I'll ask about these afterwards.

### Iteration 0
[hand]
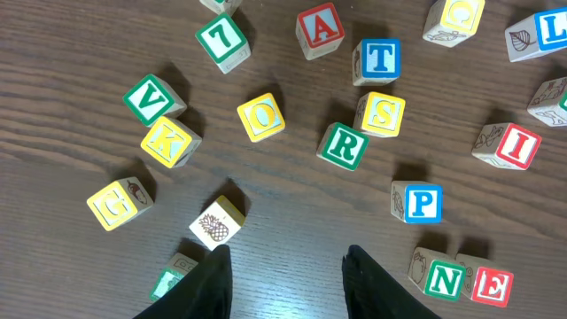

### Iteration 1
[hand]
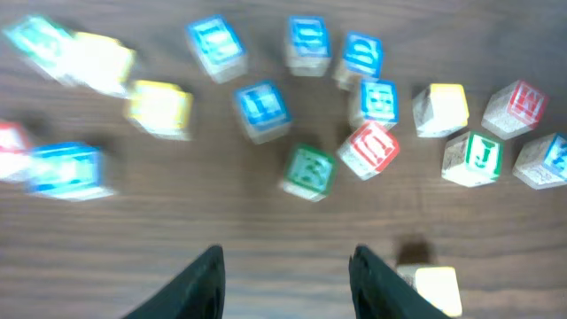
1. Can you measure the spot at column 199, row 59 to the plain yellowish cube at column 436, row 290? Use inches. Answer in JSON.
{"result_in": 10.0}
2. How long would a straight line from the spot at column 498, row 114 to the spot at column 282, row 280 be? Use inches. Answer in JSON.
{"result_in": 9.3}
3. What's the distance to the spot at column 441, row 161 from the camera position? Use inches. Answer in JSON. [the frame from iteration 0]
{"result_in": 10.1}
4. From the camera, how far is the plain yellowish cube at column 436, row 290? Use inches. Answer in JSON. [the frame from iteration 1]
{"result_in": 7.6}
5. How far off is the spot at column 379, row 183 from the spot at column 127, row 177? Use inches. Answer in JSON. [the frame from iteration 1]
{"result_in": 7.9}
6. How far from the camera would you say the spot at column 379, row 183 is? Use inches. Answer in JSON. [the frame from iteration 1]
{"result_in": 9.5}
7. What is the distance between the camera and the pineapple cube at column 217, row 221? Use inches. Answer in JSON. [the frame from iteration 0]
{"result_in": 8.8}
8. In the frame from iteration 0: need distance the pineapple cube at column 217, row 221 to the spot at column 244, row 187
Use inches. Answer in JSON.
{"result_in": 1.6}
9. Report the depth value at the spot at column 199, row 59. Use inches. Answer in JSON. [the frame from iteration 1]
{"result_in": 9.8}
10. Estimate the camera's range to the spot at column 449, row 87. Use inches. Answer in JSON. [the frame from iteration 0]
{"result_in": 10.0}
